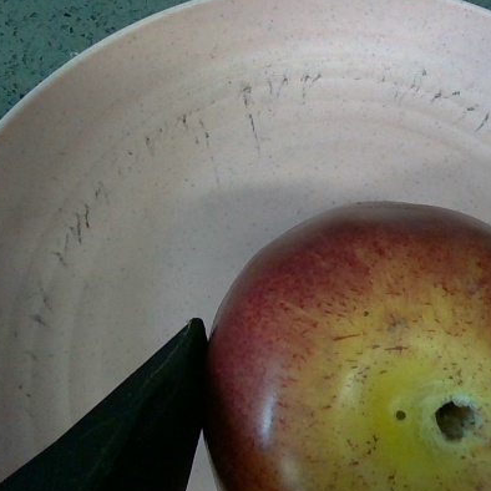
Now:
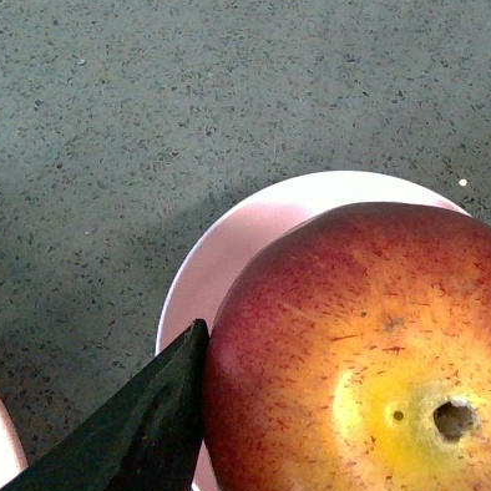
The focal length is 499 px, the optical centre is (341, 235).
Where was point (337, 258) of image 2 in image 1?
moved
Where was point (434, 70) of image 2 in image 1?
out of view
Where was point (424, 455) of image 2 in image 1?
moved
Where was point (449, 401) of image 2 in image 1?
moved
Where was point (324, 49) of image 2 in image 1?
out of view
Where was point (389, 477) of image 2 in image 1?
moved
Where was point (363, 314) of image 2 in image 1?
moved
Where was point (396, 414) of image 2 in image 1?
moved
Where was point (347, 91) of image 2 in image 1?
out of view
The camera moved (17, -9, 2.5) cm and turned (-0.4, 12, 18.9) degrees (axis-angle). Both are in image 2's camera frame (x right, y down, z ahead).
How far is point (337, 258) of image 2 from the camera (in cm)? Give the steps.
Match in image 1: it moved, so can't triangulate
Depth by eye ≈ 8.0 cm
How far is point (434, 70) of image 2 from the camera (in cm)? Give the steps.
Match in image 1: out of view, so can't triangulate
Depth by eye ≈ 26.8 cm
